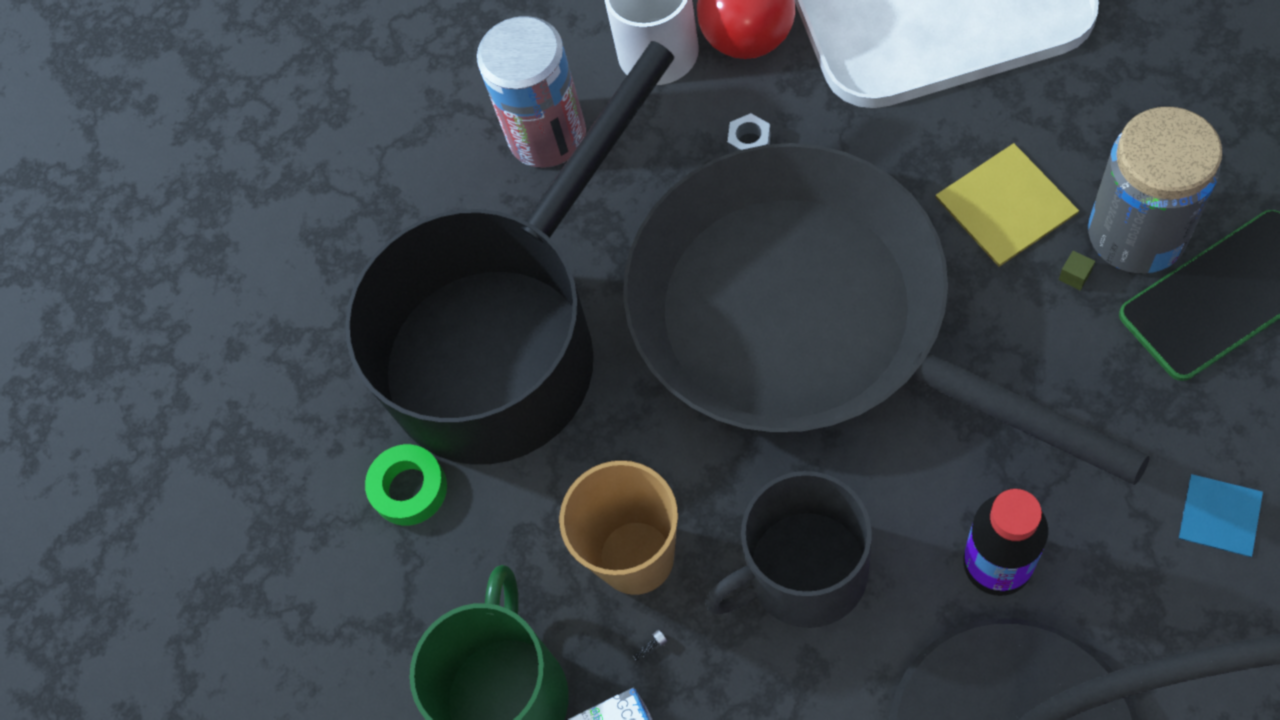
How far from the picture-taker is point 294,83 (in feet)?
4.143

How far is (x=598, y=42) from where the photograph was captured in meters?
1.241

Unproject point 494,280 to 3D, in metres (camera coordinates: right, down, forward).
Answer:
(-0.116, -0.063, 1.155)

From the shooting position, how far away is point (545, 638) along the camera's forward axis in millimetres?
1036

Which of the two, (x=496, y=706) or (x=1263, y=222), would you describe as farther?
(x=1263, y=222)

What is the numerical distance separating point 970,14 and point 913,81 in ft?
0.264

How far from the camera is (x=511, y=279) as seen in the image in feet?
3.783

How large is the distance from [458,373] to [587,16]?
34.6cm

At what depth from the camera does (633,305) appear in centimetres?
109.1

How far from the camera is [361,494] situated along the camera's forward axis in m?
1.098

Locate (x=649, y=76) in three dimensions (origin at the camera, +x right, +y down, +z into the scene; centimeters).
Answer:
(0.7, -21.1, 107.8)

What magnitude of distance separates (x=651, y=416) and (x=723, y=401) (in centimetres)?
5.6

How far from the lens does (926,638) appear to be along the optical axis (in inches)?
39.49

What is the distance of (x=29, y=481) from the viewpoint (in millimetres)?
1137

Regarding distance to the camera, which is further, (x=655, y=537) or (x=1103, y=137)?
(x=1103, y=137)

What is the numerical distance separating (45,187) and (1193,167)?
92.7cm
